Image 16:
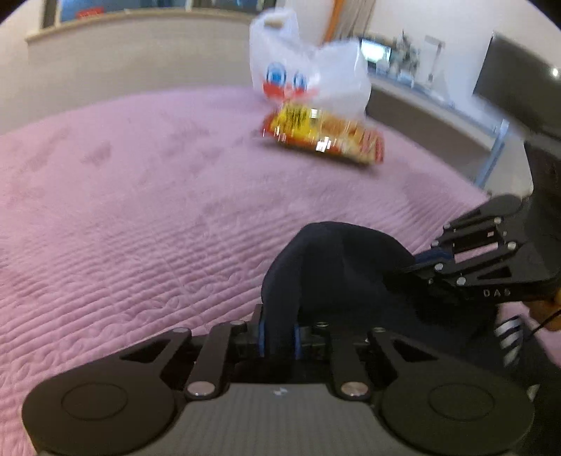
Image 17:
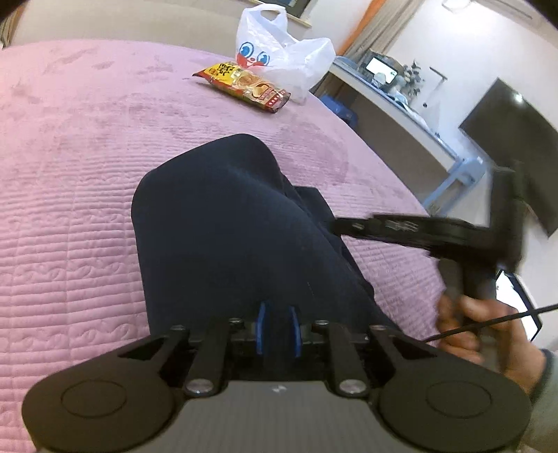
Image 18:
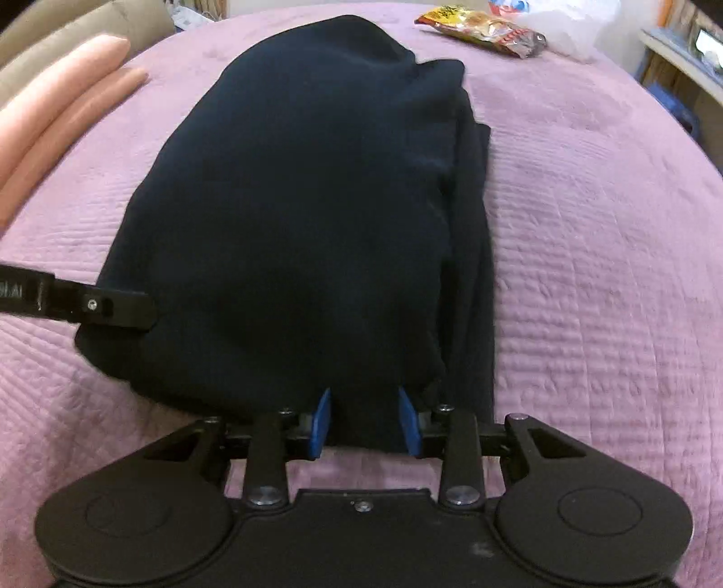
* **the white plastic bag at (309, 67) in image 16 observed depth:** 69 cm
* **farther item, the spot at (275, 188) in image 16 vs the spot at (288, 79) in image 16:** The spot at (288, 79) in image 16
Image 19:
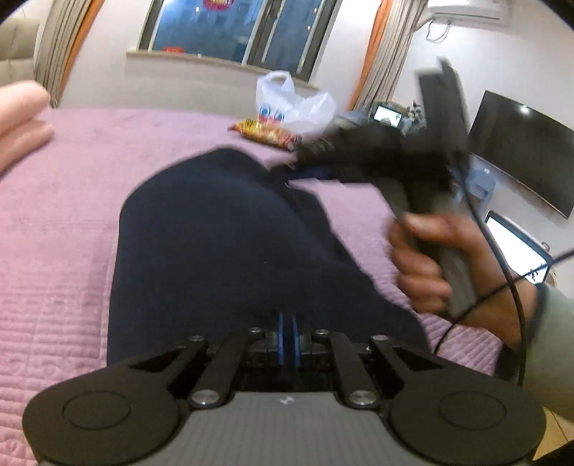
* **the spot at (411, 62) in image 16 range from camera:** 141 cm
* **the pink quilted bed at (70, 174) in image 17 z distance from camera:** 23 cm
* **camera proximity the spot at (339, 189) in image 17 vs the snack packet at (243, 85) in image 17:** The spot at (339, 189) in image 17
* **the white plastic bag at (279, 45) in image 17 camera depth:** 78 cm
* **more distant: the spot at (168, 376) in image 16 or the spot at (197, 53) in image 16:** The spot at (197, 53) in image 16
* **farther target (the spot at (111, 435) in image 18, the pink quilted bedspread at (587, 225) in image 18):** The pink quilted bedspread at (587, 225) in image 18
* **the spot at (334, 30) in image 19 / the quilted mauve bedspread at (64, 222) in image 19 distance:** 257 cm
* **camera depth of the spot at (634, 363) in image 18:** 17 cm
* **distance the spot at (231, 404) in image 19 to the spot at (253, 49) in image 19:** 244 cm
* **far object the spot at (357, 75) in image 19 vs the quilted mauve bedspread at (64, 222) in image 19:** The spot at (357, 75) in image 19
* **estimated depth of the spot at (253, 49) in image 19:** 175 cm
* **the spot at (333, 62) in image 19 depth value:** 195 cm
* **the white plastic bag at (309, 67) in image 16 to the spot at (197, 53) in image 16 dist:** 95 cm
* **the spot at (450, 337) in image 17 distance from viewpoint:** 19 cm
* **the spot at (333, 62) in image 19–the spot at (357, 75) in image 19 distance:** 29 cm
